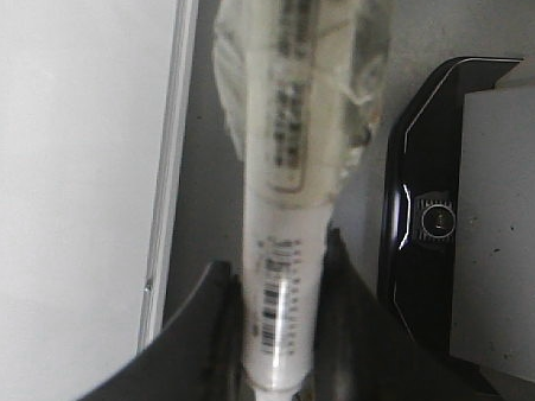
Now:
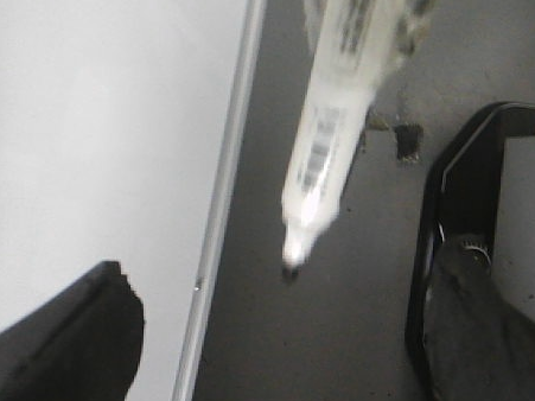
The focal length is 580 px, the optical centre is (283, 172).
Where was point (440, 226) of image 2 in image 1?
[405, 186]
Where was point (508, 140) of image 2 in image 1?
[466, 96]
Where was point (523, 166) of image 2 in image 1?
[484, 121]
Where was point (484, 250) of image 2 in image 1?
[449, 207]
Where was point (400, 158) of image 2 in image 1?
hidden
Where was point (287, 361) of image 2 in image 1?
hidden
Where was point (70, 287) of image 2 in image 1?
on the gripper
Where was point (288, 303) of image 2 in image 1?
hidden
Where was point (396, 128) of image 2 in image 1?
hidden
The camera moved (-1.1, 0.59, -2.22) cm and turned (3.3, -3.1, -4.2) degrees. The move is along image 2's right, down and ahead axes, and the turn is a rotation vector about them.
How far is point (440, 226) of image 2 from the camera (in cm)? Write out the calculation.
Match in image 1: (405, 186)
Lens distortion: small
With the camera's turn undone = (405, 186) rotated by (-3.3, 3.1, 4.2) degrees = (436, 230)
Disparity in x = 436 - 440 = -4 px, too small to triangulate
Depth ~ 95.8 cm
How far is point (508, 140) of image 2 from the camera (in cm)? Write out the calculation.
Match in image 1: (466, 96)
Lens distortion: small
With the camera's turn undone = (466, 96) rotated by (-3.3, 3.1, 4.2) degrees = (504, 144)
Disparity in x = 504 - 508 = -4 px, too small to triangulate
Depth ~ 85.7 cm
